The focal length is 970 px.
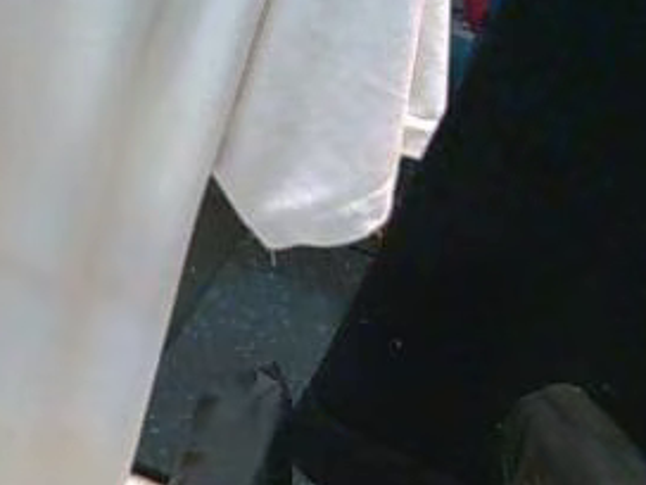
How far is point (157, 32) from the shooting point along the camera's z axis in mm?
327

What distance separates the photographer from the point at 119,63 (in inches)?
12.94

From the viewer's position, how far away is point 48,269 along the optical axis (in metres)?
0.371

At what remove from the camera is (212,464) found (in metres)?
0.080

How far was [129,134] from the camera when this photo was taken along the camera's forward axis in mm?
344

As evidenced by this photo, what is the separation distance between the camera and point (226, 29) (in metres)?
0.328
